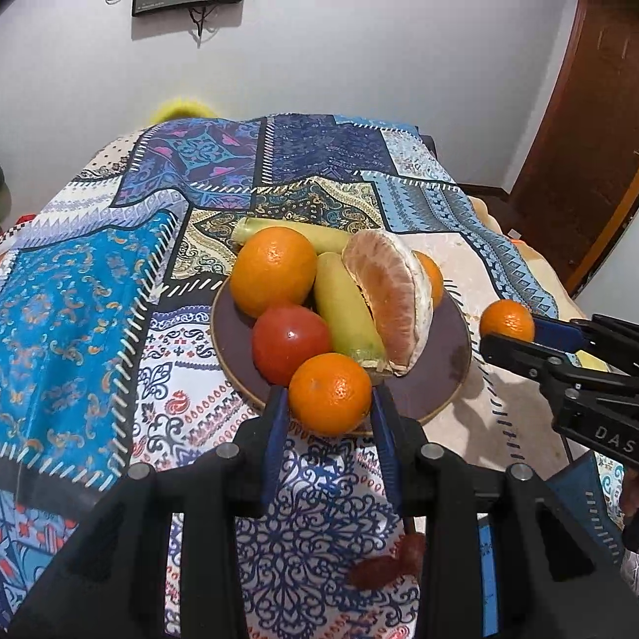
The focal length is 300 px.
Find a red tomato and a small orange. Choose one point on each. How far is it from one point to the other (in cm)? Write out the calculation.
Red tomato: pixel (290, 342), depth ≈ 16.2 cm
Small orange: pixel (330, 393), depth ≈ 11.1 cm
Difference in the image plane ≈ 2.6 cm
Depth difference = 16.2 − 11.1 = 5.1 cm
Straight-line distance = √(difference in the image plane² + depth difference²) = √(2.6² + 5.1²) = 5.7 cm
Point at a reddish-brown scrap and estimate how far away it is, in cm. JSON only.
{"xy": [388, 566], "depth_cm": 11.9}
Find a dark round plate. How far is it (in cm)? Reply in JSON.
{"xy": [434, 389], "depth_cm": 18.9}
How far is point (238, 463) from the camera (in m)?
0.072
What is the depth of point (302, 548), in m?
0.132
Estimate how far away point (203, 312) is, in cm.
21.2
